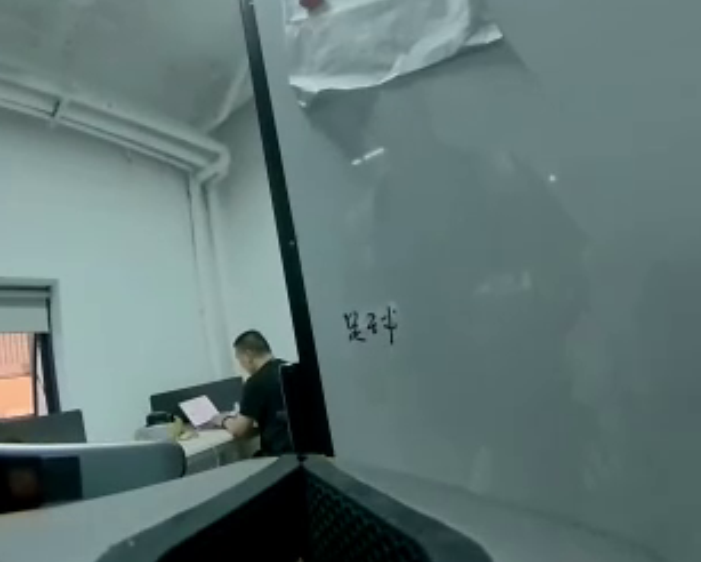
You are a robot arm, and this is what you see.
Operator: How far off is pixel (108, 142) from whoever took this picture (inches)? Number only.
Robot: 84.3
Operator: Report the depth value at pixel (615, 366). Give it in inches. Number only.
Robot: 8.2
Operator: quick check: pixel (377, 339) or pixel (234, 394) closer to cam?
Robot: pixel (377, 339)
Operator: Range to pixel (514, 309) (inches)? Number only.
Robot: 9.5
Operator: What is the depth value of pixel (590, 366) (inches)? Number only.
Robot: 8.5
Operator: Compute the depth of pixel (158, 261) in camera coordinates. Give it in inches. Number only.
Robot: 90.5
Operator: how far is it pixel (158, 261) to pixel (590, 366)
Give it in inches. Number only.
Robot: 102.9
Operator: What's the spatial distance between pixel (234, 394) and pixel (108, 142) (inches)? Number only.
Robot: 84.2
